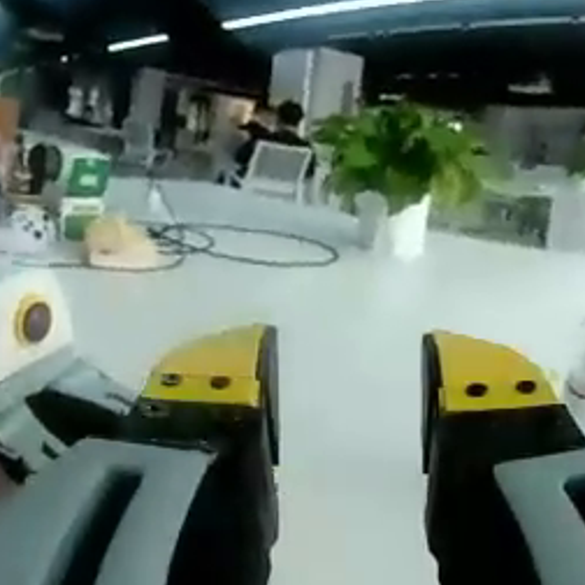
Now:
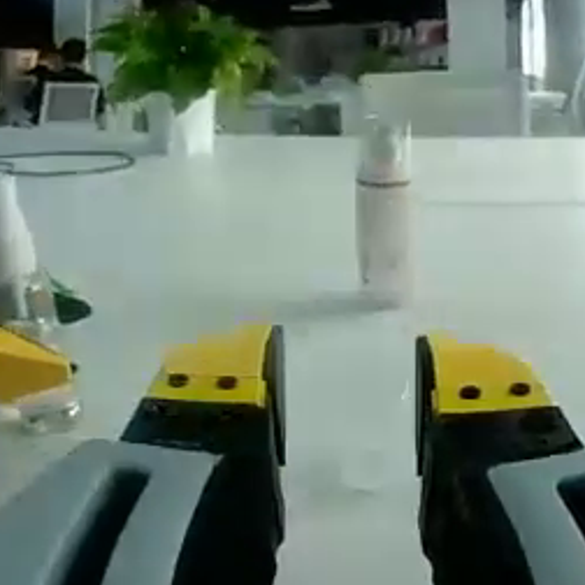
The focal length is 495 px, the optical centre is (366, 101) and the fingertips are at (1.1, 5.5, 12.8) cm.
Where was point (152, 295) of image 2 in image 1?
[341, 428]
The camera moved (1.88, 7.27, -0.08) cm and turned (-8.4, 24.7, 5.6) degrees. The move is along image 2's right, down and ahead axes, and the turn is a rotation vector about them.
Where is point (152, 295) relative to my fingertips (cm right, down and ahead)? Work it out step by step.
In image 1: (341, 428)
Lens distortion: too large to triangulate
Depth ≈ 30.1 cm
Right of the camera ≈ -14.9 cm
Down from the camera ≈ 13.5 cm
From the fingertips = (right, down, depth) − fingertips = (-14.9, 13.5, 30.1) − (1.1, 5.5, 12.8) = (-16.0, 8.0, 17.3) cm
If I closed now, would that point be between the fingertips? no
